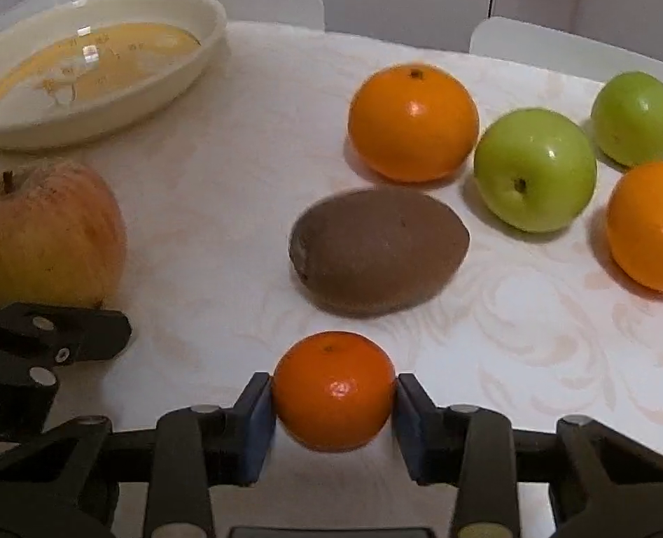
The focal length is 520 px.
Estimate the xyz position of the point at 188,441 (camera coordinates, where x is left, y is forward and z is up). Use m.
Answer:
(0.025, 0.085, -0.030)

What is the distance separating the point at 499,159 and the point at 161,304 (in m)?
0.147

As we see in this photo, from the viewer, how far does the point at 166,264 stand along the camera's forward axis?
209 millimetres

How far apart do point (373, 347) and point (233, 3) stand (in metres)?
0.313

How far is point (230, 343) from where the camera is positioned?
18.4 cm

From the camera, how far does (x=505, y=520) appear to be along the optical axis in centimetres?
6.1

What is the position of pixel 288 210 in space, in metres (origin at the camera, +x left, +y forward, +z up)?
(0.019, 0.230, 0.026)

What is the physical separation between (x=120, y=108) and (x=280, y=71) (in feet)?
0.354

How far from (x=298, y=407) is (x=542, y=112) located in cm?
15.8

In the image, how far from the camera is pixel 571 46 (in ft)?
0.950

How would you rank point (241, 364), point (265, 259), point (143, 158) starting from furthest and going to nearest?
point (143, 158)
point (265, 259)
point (241, 364)

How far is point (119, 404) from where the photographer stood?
168 mm

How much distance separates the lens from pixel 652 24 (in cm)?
42.5

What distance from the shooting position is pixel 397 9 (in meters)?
1.138

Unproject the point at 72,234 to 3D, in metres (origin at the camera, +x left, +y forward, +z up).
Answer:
(0.082, 0.151, 0.011)

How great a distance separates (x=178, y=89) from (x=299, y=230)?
5.74 inches

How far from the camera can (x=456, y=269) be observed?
0.616 feet

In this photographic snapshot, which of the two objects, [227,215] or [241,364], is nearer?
[241,364]

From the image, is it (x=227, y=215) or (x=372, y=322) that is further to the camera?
(x=227, y=215)

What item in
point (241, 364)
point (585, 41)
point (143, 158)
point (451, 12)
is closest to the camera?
point (241, 364)

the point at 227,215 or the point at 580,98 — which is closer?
the point at 227,215

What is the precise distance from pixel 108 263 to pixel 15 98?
229 mm

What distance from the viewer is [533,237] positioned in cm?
21.8
